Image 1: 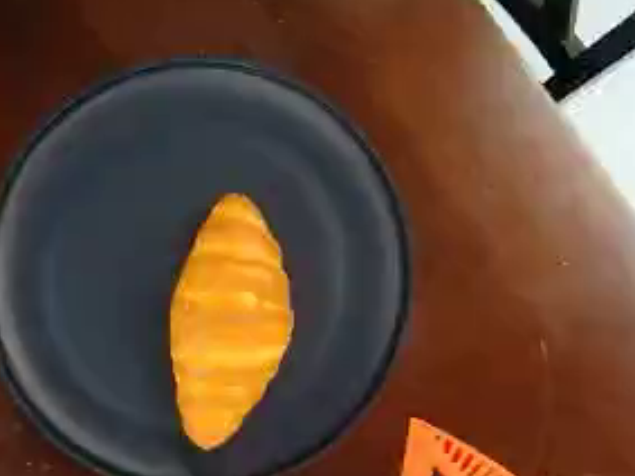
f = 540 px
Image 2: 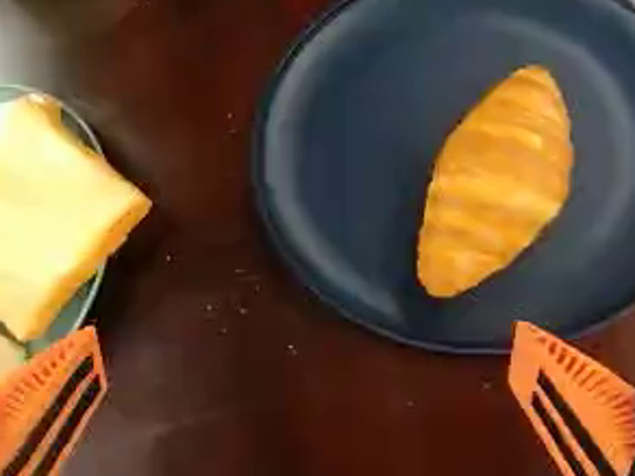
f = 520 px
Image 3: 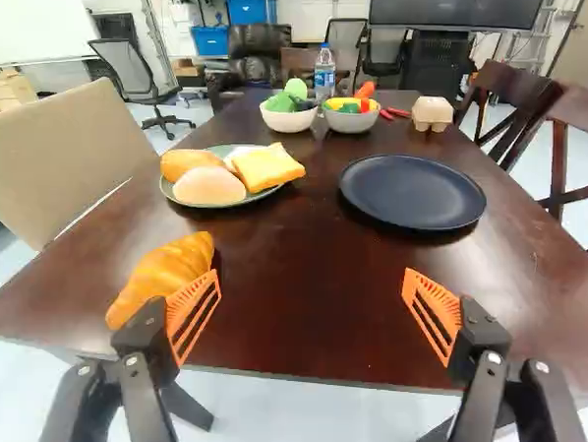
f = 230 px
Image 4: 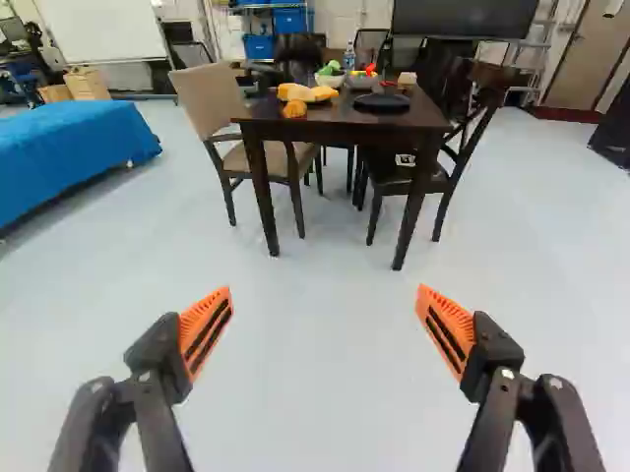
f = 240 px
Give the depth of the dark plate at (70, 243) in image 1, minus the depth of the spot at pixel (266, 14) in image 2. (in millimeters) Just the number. -69
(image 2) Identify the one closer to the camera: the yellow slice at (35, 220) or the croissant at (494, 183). croissant
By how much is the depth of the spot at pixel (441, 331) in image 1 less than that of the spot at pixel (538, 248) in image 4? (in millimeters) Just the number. 1065
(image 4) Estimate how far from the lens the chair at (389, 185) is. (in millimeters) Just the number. 1070
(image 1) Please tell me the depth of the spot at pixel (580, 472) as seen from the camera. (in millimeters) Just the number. 337
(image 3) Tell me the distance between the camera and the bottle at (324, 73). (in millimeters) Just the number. 711
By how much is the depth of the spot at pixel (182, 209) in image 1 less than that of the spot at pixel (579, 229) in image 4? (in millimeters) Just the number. 1220
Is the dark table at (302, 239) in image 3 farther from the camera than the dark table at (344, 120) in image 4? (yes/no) no
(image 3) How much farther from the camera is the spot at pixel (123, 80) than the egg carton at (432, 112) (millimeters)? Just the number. 1744
